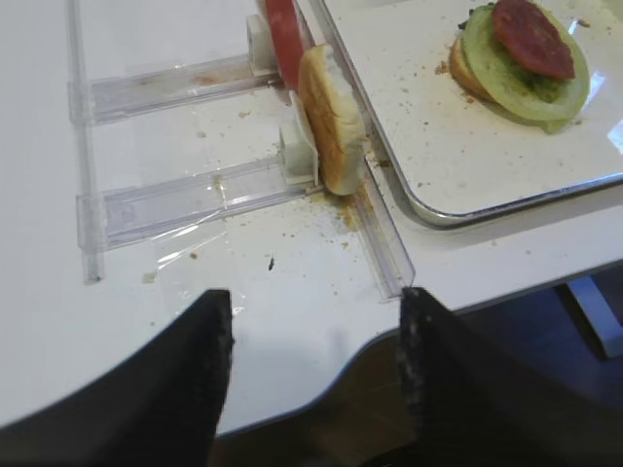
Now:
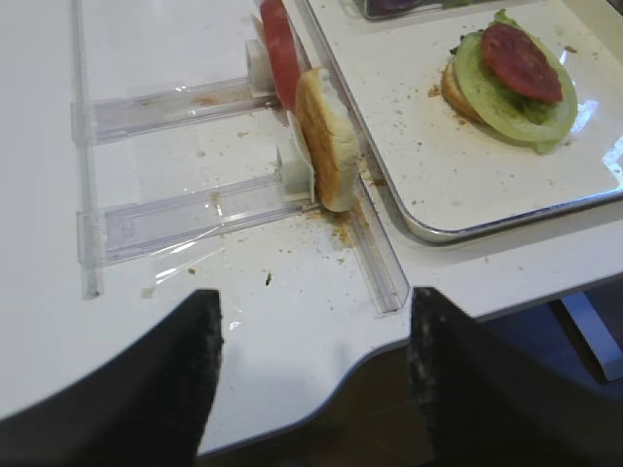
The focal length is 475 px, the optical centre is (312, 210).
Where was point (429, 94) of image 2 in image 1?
[437, 72]
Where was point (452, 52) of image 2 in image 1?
[460, 26]
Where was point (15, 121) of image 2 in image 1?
[10, 101]
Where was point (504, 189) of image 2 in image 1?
[513, 170]
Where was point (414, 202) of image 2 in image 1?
[419, 184]
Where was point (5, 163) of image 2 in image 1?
[2, 145]
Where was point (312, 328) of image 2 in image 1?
[316, 313]
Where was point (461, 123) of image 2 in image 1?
[469, 101]
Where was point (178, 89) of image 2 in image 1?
[177, 67]
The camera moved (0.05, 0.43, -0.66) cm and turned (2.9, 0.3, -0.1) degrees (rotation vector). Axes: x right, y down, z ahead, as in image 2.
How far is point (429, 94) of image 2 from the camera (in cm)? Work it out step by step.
Same point in image 1: (437, 72)
Lens distortion: small
With the camera's turn undone = (437, 72) rotated by (-2.9, -0.3, 0.1) degrees = (433, 98)
Parallax in x = 433 − 429 = 4 px, too small to triangulate
Estimated depth ≈ 38.0 cm
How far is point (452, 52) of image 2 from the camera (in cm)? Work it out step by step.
Same point in image 1: (460, 26)
Lens distortion: small
With the camera's turn undone = (460, 26) rotated by (-2.9, -0.3, 0.1) degrees = (455, 54)
Parallax in x = 455 − 452 = 3 px, too small to triangulate
Estimated depth ≈ 40.2 cm
